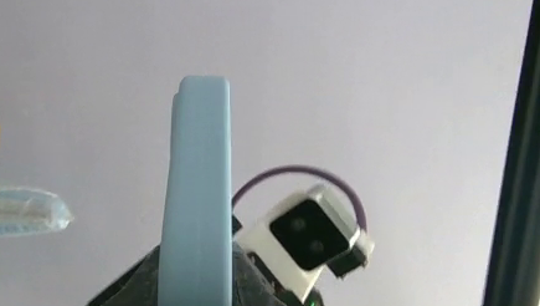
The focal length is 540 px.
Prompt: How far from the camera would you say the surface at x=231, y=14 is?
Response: 32.7 inches

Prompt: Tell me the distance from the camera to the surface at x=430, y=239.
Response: 38.0 inches

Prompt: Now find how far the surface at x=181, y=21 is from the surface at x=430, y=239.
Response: 22.1 inches

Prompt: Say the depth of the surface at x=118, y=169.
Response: 33.2 inches

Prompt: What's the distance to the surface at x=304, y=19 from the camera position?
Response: 33.6 inches

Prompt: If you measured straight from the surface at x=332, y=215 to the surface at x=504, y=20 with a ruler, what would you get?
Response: 28.0 inches

